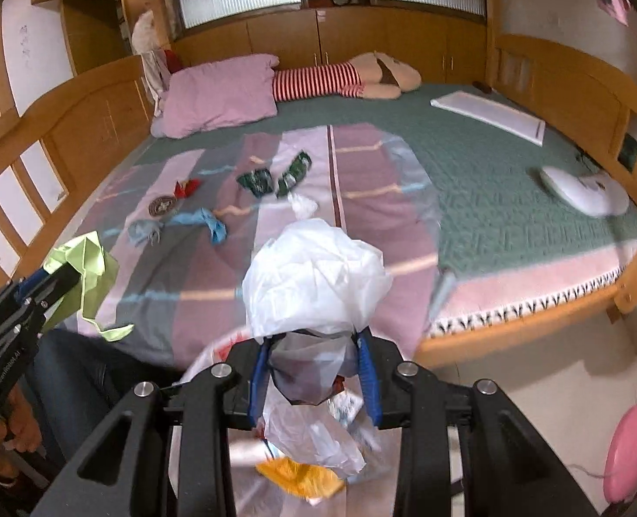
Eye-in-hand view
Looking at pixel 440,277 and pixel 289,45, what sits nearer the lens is pixel 440,277.
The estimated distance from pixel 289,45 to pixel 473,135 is 111 cm.
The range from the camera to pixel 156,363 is 35 cm.
